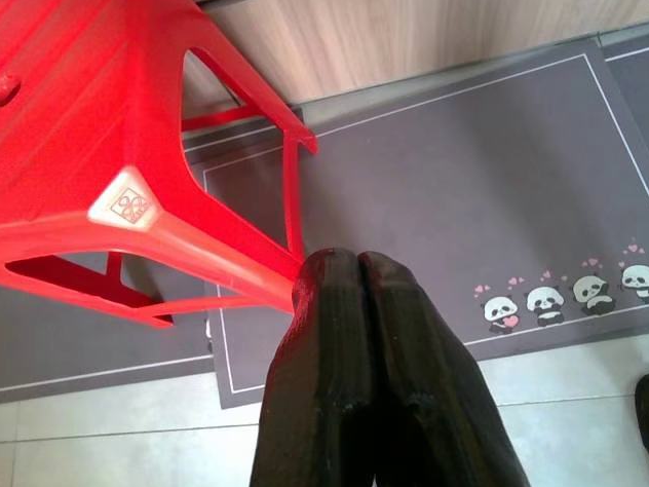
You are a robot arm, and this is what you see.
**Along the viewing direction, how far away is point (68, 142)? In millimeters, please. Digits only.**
315

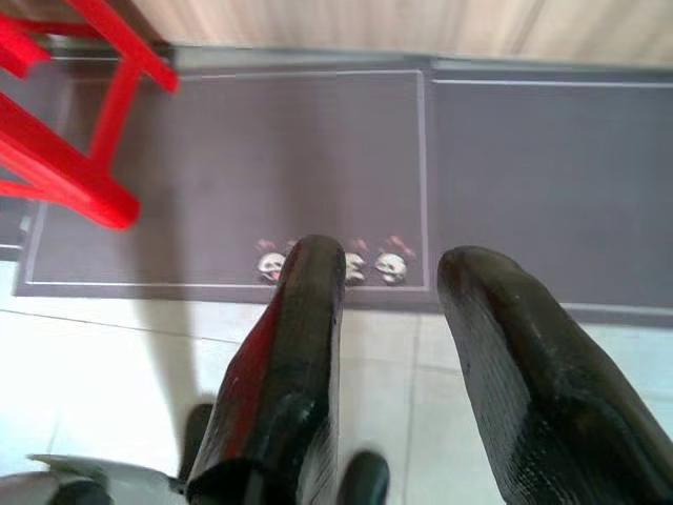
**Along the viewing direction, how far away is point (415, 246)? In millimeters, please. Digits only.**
691

